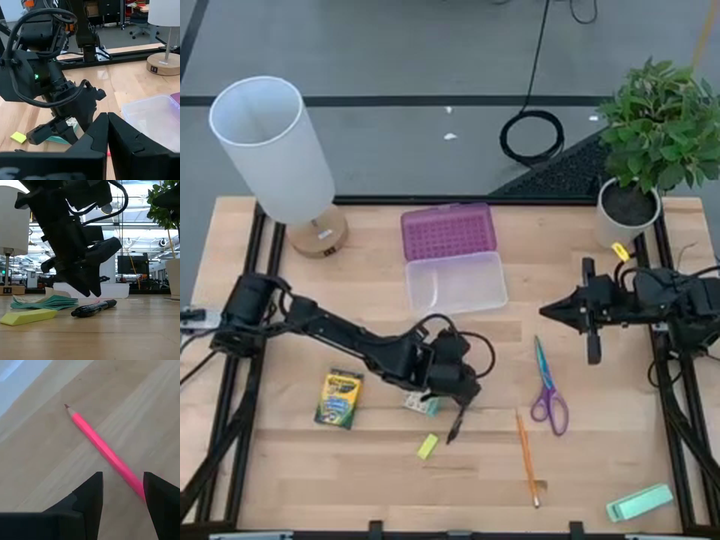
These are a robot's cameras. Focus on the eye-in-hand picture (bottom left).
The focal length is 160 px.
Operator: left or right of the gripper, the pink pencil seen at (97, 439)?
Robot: Left.
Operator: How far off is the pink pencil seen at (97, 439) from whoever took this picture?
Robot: Around 5 inches.
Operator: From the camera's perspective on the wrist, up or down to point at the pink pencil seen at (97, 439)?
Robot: Up.
